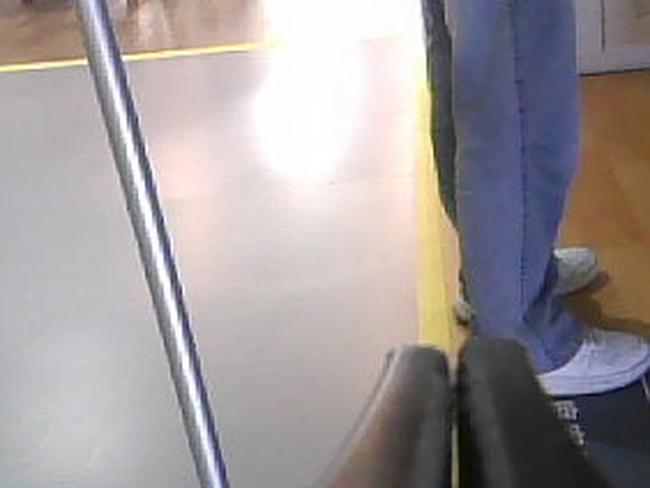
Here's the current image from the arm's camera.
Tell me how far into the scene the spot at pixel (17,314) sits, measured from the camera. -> 87.4 in.
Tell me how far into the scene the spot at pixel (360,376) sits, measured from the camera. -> 73.3 in.
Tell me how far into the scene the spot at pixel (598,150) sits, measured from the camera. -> 98.1 in.
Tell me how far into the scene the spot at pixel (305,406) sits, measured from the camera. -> 71.5 in.
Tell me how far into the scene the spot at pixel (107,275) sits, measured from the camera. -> 90.6 in.
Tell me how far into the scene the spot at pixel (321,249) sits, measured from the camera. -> 89.6 in.
